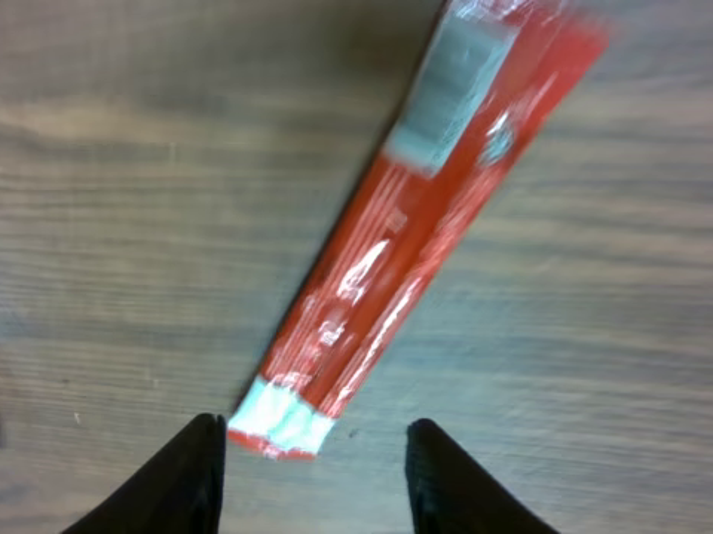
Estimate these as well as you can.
(1) Is it the case that point (652, 312) is closer to the camera than point (560, 485)? Yes or no?
Solution: Yes
(2) Let me know the depth of point (444, 74). Measure in millimeters.
Solution: 114 millimeters
(3) is the camera less than 220 millimeters away from point (593, 318)
Yes or no?
Solution: Yes
